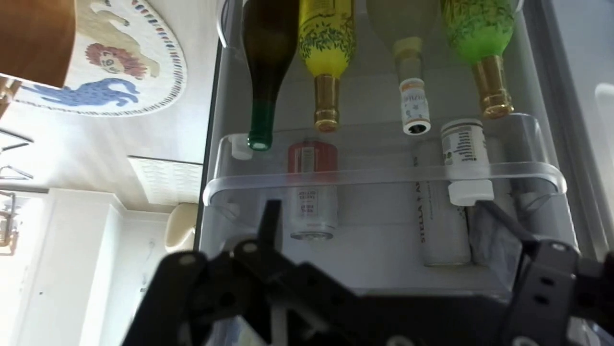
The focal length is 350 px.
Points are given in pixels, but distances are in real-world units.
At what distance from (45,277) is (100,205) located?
82.8 cm

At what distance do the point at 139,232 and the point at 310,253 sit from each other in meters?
4.306

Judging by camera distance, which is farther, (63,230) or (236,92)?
(63,230)

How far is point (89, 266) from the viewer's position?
11.627ft

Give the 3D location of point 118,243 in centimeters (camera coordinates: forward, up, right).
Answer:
(406.0, -80.0, -221.3)

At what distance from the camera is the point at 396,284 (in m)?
0.454

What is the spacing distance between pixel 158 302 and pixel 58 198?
4.282 meters

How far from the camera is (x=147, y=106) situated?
6.024ft

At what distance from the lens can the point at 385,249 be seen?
0.472 meters

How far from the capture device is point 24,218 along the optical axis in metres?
3.455

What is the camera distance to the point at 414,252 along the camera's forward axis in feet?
1.520

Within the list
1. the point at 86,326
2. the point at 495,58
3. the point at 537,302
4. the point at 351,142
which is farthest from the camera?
the point at 86,326

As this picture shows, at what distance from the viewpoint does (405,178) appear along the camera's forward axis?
1.255 ft

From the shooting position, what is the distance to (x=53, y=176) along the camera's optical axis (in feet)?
10.131

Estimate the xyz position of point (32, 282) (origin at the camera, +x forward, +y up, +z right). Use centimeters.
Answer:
(341.9, -105.5, -269.4)

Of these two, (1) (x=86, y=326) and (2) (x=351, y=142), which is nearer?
(2) (x=351, y=142)

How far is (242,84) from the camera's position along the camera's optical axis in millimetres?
470

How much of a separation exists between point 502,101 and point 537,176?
9.0 centimetres

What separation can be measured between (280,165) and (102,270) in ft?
13.213

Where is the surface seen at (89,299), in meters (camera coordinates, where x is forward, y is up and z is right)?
(3.500, -1.243, -2.193)

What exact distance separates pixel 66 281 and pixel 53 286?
0.124 metres

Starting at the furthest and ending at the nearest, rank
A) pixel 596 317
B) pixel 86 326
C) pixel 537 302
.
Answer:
pixel 86 326 → pixel 596 317 → pixel 537 302
